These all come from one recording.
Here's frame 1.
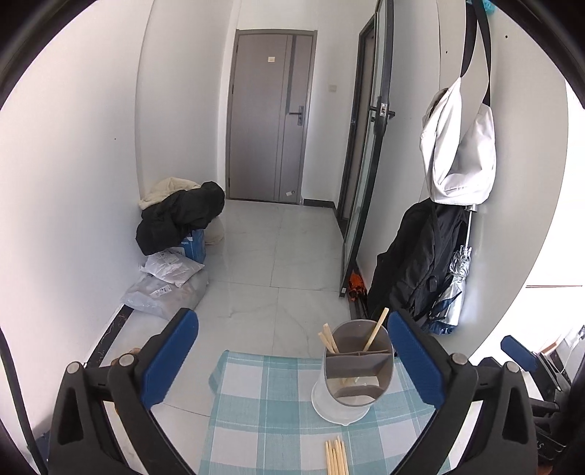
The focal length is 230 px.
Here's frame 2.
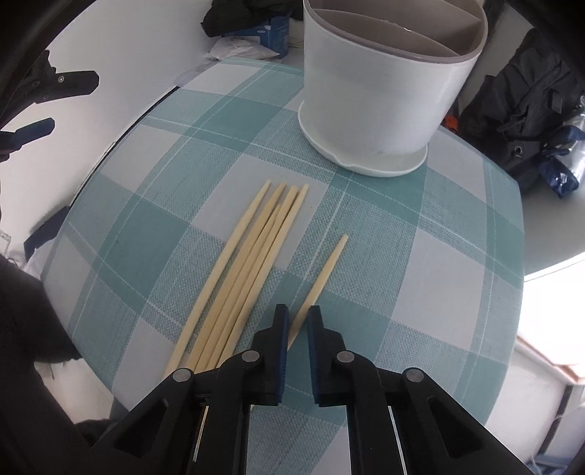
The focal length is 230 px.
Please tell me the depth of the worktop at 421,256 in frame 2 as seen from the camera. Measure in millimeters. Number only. 140
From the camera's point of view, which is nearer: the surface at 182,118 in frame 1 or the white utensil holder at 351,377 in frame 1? white utensil holder at 351,377 in frame 1
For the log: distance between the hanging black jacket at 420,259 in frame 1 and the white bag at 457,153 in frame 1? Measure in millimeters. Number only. 272
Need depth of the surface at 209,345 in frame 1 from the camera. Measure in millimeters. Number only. 869
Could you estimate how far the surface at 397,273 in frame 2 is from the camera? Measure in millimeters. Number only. 136
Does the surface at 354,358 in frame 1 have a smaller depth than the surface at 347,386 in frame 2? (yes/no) No.
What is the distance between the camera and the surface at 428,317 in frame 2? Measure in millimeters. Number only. 127
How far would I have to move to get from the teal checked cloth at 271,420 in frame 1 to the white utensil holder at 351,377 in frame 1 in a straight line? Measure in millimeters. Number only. 161
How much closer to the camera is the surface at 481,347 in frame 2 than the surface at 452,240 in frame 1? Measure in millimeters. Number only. 312
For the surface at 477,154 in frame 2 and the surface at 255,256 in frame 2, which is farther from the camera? surface at 477,154 in frame 2
